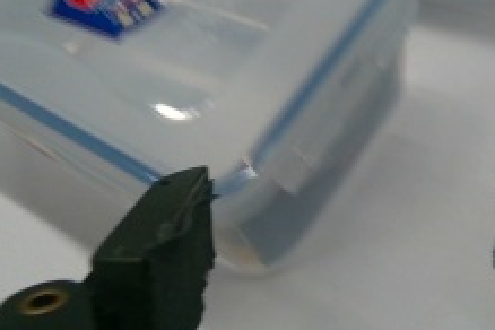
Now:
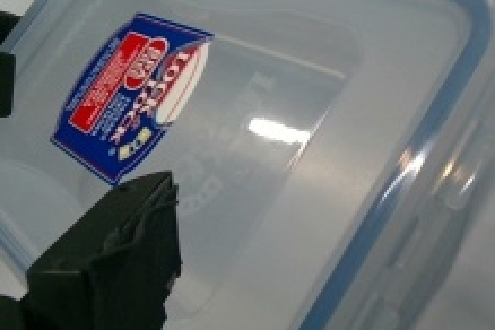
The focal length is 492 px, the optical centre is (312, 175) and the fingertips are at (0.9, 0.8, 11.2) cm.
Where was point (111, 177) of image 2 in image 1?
[114, 37]
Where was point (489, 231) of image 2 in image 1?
[391, 139]
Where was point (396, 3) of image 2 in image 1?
out of view
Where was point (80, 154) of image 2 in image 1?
[77, 20]
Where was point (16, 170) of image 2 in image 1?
[1, 35]
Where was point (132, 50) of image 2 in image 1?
out of view
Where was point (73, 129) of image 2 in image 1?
[70, 5]
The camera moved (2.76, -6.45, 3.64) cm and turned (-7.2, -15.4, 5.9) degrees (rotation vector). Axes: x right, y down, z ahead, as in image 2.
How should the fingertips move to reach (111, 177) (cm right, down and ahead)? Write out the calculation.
Match in image 1: (114, 37)
Lens distortion: small
With the camera's turn undone = (114, 37) rotated by (7.2, 15.4, -5.9) degrees = (235, -6)
Parallax in y = -6 - 177 = -183 px
Pixels from centre = -6 - 175 = -181 px
Depth = (focal length × move down - pixels from centre × move ahead) / parallax = (492 × (-6.45) - (-181) × 3.64) / (-183) = (-3173.4 - (-658.84)) / (-183) = -2514.56 / (-183) = 13.7 cm
Right of the camera = (x - centre x) × depth / focal length = (111 - 312) × 13.7 / 492 = -5.6 cm
Down from the camera = (y - centre y) × depth / focal length = (177 - 175) × 13.7 / 492 = 0.1 cm
From the fingertips = (right, down, depth) - fingertips = (-5.6, 0.1, 13.7) - (0.9, 0.8, 11.2) = (-6.5, -0.7, 2.5) cm
Between the fingers? no
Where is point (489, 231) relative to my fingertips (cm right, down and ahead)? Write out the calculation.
Match in image 1: (391, 139)
Lens distortion: small
With the camera's turn undone = (391, 139) rotated by (7.2, 15.4, -5.9) degrees = (531, 54)
Parallax in y = 54 - 231 = -177 px
Pixels from centre = 54 - 175 = -121 px
Depth = (focal length × move down - pixels from centre × move ahead) / parallax = (492 × (-6.45) - (-121) × 3.64) / (-177) = (-3173.4 - (-440.44)) / (-177) = -2732.96 / (-177) = 15.4 cm
Right of the camera = (x - centre x) × depth / focal length = (489 - 312) × 15.4 / 492 = 5.5 cm
Down from the camera = (y - centre y) × depth / focal length = (231 - 175) × 15.4 / 492 = 1.8 cm
From the fingertips = (right, down, depth) - fingertips = (5.5, 1.8, 15.4) - (0.9, 0.8, 11.2) = (4.6, 1.0, 4.2) cm
Between the fingers? no
